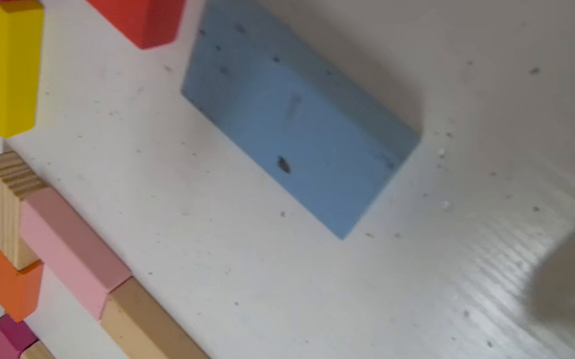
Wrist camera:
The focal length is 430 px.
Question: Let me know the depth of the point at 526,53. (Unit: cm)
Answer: around 8.9 cm

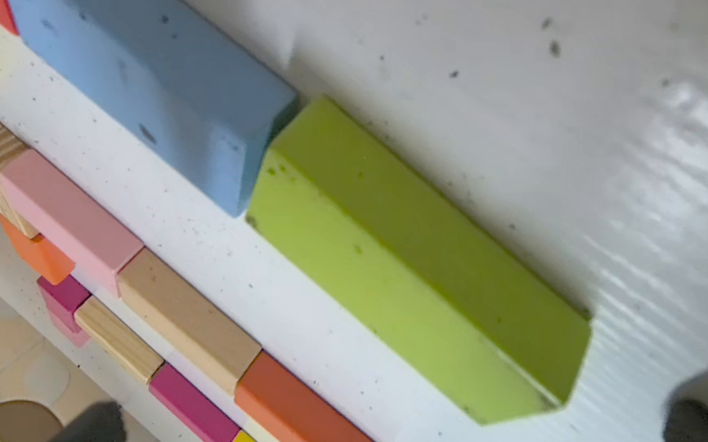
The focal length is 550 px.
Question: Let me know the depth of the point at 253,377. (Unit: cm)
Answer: around 20.7 cm

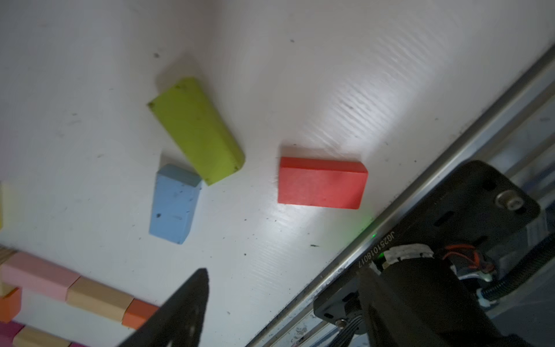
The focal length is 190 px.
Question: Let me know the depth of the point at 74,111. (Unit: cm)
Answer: around 14.0 cm

